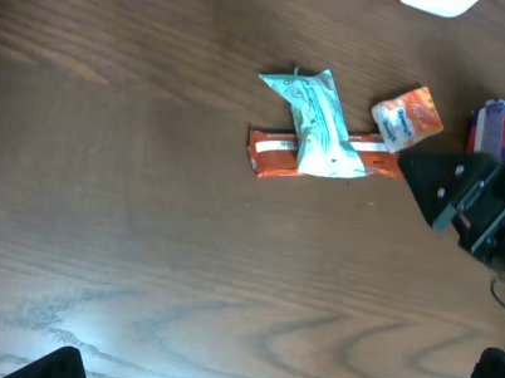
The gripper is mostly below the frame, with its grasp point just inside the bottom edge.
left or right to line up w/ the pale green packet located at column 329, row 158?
right
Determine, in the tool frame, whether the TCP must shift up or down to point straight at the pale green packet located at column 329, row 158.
down
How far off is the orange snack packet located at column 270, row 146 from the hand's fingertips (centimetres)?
33cm
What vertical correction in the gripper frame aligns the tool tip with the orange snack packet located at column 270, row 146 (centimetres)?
down: 3cm
